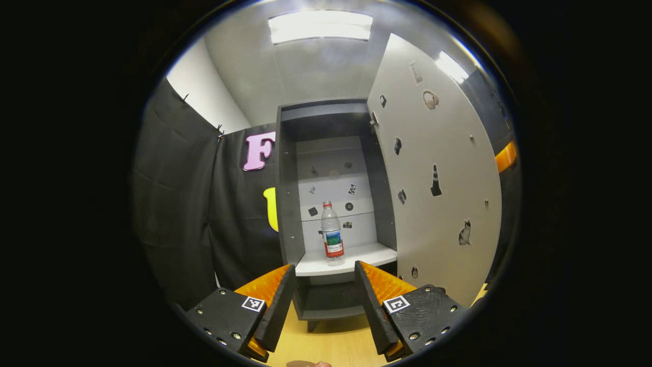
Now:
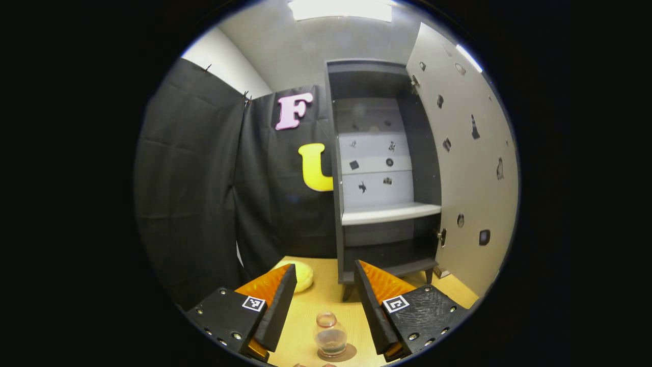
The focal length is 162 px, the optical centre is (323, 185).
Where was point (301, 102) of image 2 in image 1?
[267, 141]
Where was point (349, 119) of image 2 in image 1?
[309, 163]
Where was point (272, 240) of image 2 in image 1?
[246, 275]
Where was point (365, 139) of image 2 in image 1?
[325, 184]
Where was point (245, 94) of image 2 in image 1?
[219, 128]
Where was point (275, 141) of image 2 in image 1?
[243, 182]
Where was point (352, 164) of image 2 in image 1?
[311, 210]
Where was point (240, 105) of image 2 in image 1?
[213, 140]
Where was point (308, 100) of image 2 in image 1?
[273, 140]
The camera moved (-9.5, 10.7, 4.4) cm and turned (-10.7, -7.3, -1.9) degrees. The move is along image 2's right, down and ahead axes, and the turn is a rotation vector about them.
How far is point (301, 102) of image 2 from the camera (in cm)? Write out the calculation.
Same point in image 1: (267, 141)
Lens distortion: too large to triangulate
Estimated depth ≈ 109.8 cm
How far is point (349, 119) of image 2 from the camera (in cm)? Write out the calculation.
Same point in image 1: (309, 163)
Lens distortion: too large to triangulate
Estimated depth ≈ 79.4 cm
